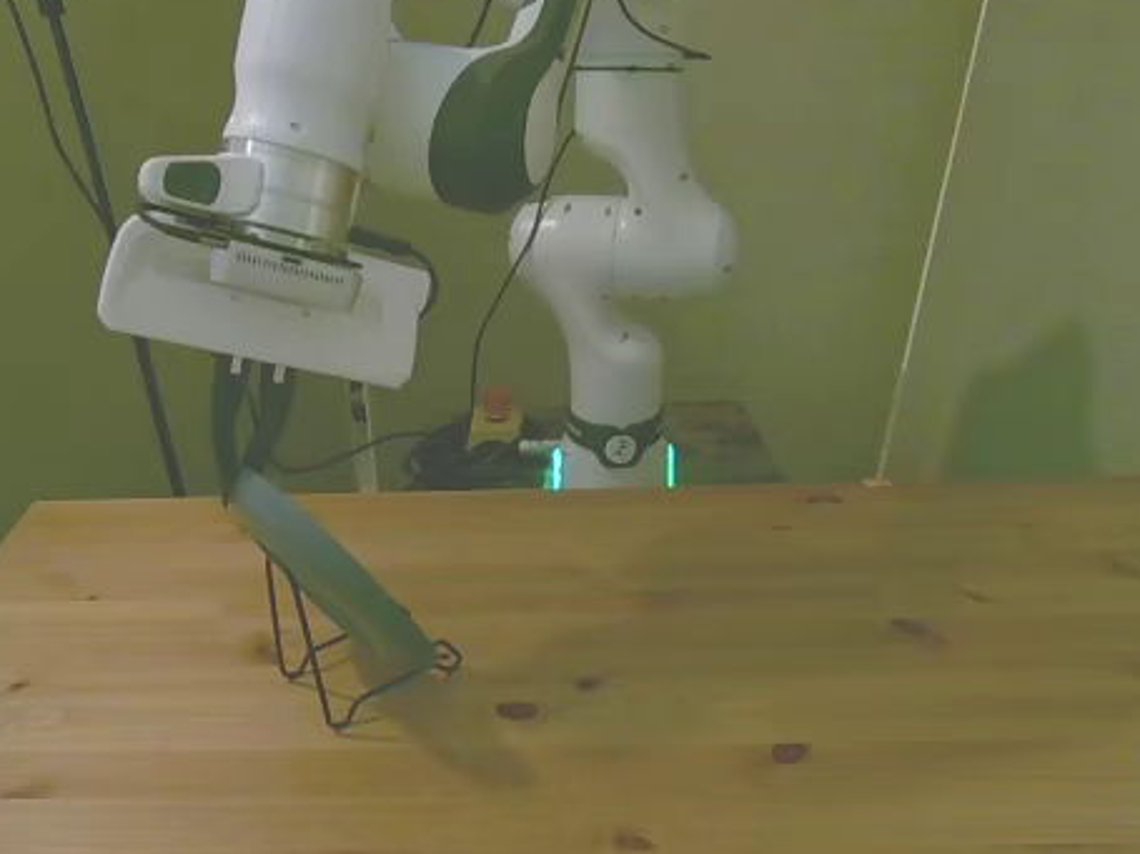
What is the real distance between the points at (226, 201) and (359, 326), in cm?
11.0
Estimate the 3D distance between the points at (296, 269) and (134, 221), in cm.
9.7
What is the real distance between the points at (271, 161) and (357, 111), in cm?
6.2
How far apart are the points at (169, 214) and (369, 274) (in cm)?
12.4
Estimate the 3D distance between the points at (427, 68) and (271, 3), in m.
0.10
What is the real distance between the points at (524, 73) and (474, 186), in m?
0.07
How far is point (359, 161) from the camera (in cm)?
59.1
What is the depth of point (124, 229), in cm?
55.9
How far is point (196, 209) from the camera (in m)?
0.57
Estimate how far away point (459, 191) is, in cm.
62.7
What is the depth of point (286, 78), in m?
0.55
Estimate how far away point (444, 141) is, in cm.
60.5
